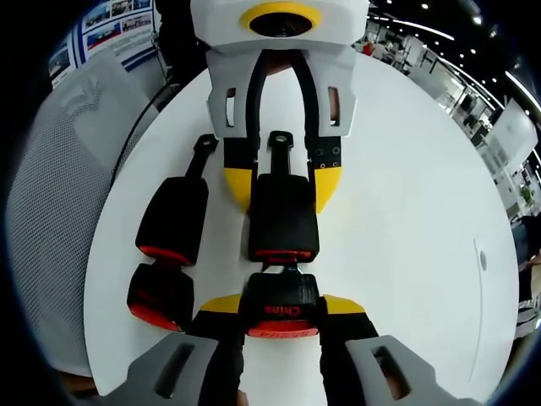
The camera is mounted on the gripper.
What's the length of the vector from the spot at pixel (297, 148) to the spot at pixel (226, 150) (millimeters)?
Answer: They're about 115 millimeters apart.
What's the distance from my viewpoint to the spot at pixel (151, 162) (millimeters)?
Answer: The spot at pixel (151, 162) sits about 190 millimeters away.
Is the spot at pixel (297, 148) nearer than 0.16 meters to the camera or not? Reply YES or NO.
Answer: NO.
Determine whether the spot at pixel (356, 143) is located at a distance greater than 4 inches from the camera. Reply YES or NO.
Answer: YES.
